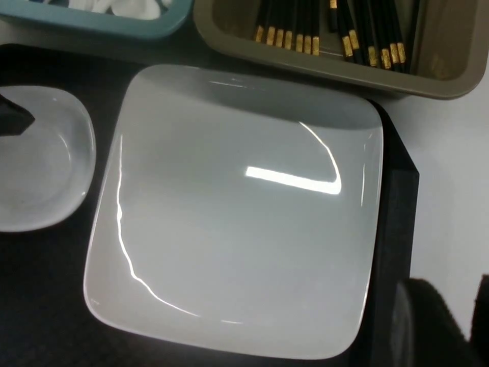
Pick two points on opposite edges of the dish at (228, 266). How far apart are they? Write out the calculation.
Physical size ≈ 23.2 cm
Edges: (102, 190), (374, 236)
Size in pixels = √((374 - 102)² + (236 - 190)²) = 276 px
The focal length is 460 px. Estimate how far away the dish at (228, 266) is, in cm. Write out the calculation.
Depth = focal length · physical size / size in pixels = 460 · 23.2 / 276 = 38.7 cm
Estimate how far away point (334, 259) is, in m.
0.39
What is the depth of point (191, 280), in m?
0.39
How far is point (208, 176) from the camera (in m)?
0.41
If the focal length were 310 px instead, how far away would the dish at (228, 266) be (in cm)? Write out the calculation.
Depth = focal length · physical size / size in pixels = 310 · 23.2 / 276 = 26.1 cm
